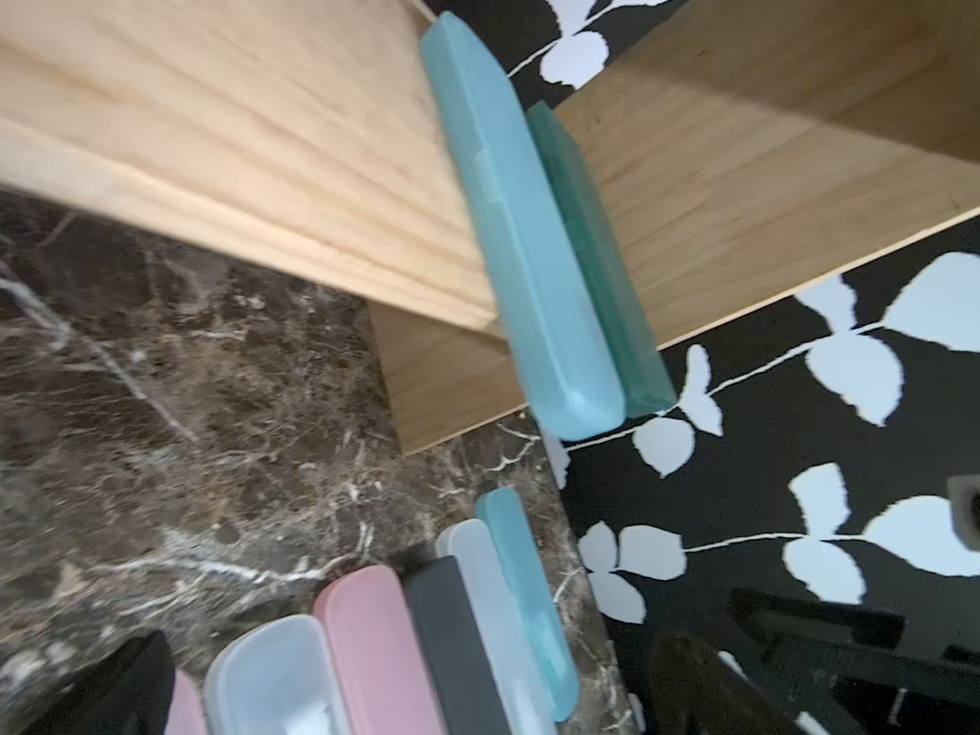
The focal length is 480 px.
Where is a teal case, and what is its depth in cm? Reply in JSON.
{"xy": [564, 364], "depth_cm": 18.5}
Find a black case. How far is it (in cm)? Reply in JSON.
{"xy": [444, 623], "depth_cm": 39.0}
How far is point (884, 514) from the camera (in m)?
0.554
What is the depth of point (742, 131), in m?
0.300
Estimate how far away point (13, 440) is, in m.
0.238
